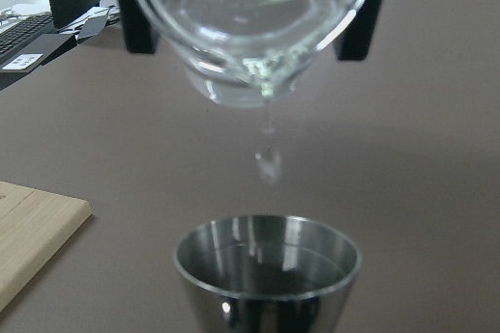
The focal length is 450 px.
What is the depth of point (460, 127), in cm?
54.5
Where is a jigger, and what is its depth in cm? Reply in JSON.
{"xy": [267, 288], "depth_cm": 14.4}
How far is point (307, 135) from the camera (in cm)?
54.9
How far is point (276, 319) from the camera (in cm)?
10.6
